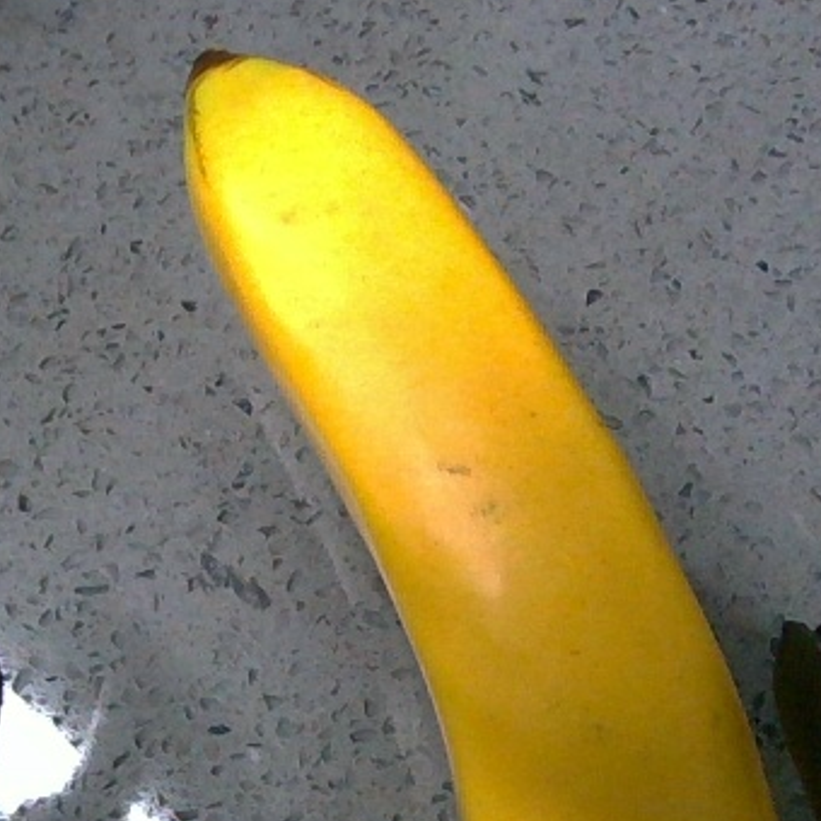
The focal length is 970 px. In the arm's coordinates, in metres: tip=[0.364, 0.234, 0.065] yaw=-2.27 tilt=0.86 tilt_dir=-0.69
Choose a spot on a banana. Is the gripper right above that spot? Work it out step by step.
Banana: pixel (474, 501)
Where the gripper would land: (335, 688)
Error right in the image ≈ 0.013 m
Error up in the image ≈ 0.017 m
Image right, in the arm's axes = (cos(yaw), sin(yaw)) = (cos(-2.27), sin(-2.27)) = (-0.644, -0.765)
Image up, in the arm's axes = (-sin(yaw), cos(yaw)) = (0.765, -0.644)
Move = error right × image right + error up × image up = 0.013 × (-0.644, -0.765) + 0.017 × (0.765, -0.644) = (0.005, -0.021) m
Goal = tip + move = (0.364, 0.234) + (0.005, -0.021) = (0.369, 0.213) m
Distance to move = √(0.005² + (-0.021)²) = 0.022 m
Lined up (within 0.02 m)? 0.022 ≥ 0.02, so no
